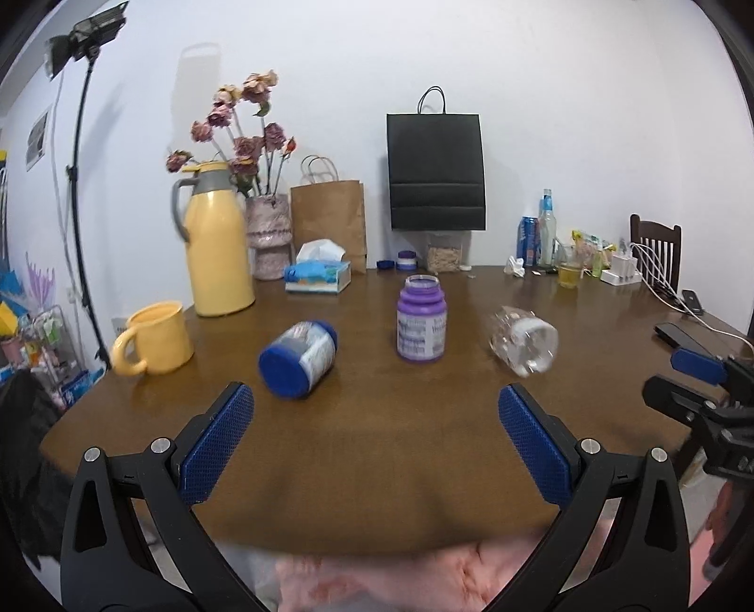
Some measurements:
> Someone wants to drag the purple jar to the cup. Do they drag it right or left in the picture?
Left
> For grasp planning: is the width of the purple jar less than 10 centimetres?
Yep
> Tell me whether the brown bag at (323, 209) is left or right of the cup in the image.
Right
> In image coordinates, must the purple jar move up or down to reach the brown bag at (323, 209)?
Up
> Relative to where the brown bag at (323, 209) is in the frame, is the cup up or down?
Down
> The purple jar is the goal; which way does the brown bag at (323, 209) move relative to the camera: farther or closer?
Closer
